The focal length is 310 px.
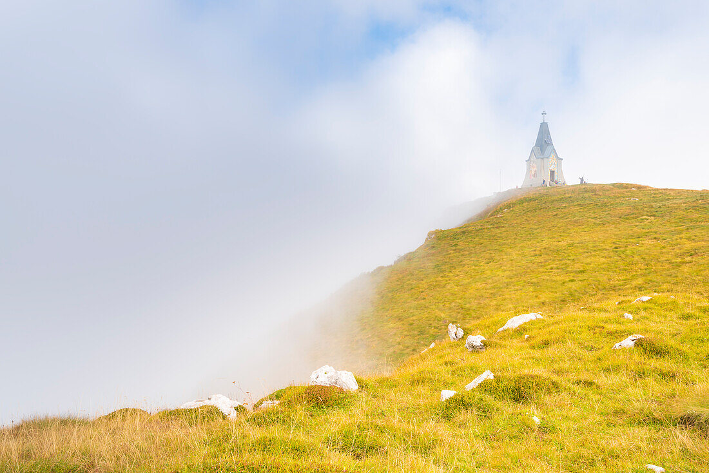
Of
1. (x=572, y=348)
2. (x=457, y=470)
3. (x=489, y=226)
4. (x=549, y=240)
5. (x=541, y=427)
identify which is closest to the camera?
(x=457, y=470)

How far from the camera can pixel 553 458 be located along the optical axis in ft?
19.8

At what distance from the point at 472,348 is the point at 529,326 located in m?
3.67

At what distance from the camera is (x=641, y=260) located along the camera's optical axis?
89.9 ft

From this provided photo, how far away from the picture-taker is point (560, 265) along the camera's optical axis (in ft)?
103

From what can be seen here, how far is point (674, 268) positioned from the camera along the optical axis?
24359mm

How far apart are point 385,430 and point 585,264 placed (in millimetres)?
31579

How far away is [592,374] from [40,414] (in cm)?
2064

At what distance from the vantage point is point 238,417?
747 centimetres

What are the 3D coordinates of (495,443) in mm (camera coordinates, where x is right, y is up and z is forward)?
(2983, -4375, 6613)

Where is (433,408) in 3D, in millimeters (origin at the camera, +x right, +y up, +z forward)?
(2169, -4719, 8578)

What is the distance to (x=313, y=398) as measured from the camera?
28.3 ft

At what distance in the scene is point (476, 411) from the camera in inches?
315

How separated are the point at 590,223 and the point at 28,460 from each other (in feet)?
172

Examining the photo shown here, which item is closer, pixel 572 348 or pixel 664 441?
pixel 664 441

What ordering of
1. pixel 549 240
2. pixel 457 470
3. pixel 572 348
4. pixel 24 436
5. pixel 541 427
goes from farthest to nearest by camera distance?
pixel 549 240, pixel 572 348, pixel 24 436, pixel 541 427, pixel 457 470

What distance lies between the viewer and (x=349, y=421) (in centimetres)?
702

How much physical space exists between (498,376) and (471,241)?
4268 centimetres

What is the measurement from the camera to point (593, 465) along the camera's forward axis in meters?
5.75

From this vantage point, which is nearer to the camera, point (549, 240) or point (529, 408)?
point (529, 408)

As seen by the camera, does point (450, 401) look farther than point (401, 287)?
No

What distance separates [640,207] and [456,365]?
154ft

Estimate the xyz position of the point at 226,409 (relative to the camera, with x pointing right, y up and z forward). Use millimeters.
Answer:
(-3736, -5053, 9117)
